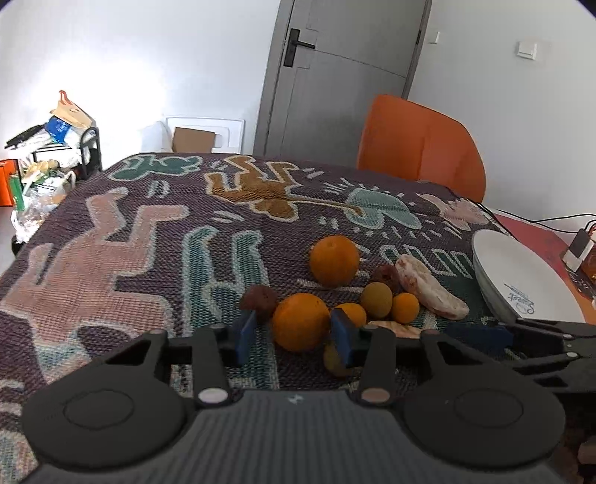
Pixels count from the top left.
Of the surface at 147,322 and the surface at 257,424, the surface at 147,322 is lower.
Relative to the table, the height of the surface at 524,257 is 25 millimetres.
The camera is 149 millimetres above the table.
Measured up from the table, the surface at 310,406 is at 89 millimetres.
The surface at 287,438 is 92 millimetres above the table.
